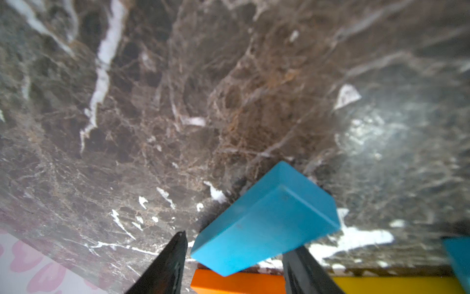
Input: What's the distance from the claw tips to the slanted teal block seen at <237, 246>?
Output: 10 millimetres
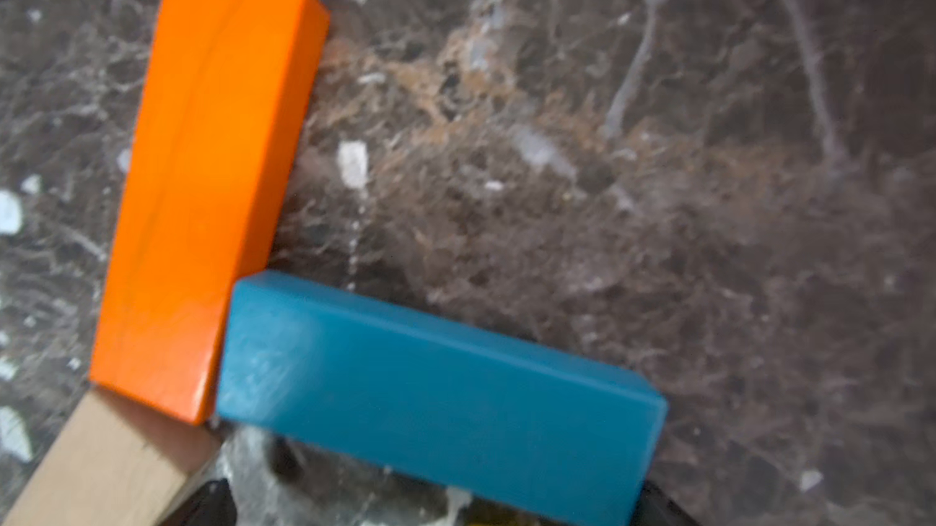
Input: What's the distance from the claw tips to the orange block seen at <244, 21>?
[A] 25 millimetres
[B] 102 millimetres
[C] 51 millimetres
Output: [B]
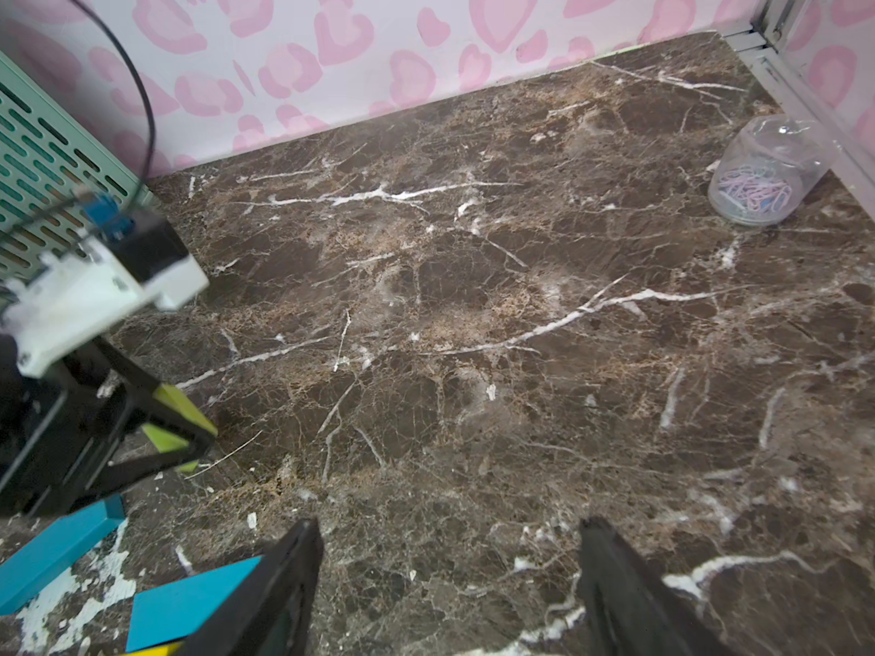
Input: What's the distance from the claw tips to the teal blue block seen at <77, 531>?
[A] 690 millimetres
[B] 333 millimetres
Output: [B]
